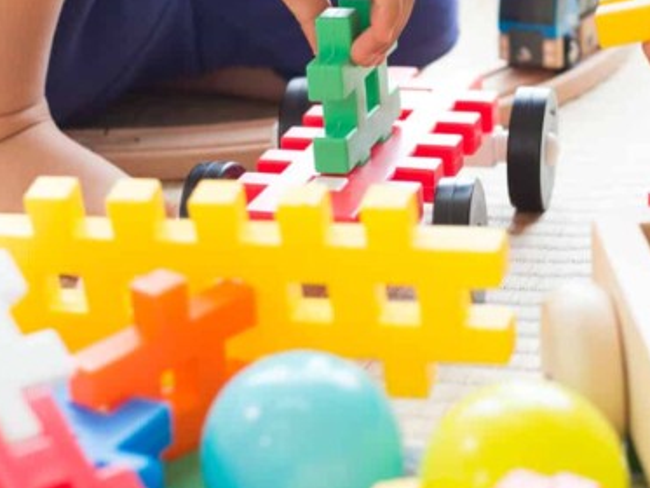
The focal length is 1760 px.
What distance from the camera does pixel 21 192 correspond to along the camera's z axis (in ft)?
3.29

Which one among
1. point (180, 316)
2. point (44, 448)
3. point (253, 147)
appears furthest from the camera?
point (253, 147)

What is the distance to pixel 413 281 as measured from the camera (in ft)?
2.39

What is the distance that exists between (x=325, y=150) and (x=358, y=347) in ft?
0.53

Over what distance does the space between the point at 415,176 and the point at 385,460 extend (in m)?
0.27

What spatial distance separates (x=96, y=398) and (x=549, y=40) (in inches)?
23.8

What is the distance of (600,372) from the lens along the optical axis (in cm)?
69

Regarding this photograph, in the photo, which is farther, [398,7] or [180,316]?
[398,7]

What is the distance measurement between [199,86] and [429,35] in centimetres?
18

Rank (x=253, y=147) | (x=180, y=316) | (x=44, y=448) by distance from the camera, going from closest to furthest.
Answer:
(x=44, y=448) < (x=180, y=316) < (x=253, y=147)

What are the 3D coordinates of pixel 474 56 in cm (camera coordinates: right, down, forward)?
(11, -14, 131)

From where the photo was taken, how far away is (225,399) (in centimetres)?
66

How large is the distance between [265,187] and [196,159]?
23 centimetres

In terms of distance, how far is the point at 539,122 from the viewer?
0.98 metres

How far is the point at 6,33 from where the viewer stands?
3.35 feet

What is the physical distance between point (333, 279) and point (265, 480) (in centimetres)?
13

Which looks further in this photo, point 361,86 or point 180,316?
point 361,86

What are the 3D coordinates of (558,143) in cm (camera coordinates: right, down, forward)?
(14, -6, 106)

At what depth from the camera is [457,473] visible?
2.04 ft

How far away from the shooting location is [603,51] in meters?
1.25

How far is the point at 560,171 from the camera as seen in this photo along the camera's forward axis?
42.8 inches

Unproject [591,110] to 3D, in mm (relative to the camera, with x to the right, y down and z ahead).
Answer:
(181, -90, 1185)

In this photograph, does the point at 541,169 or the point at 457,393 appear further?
the point at 541,169
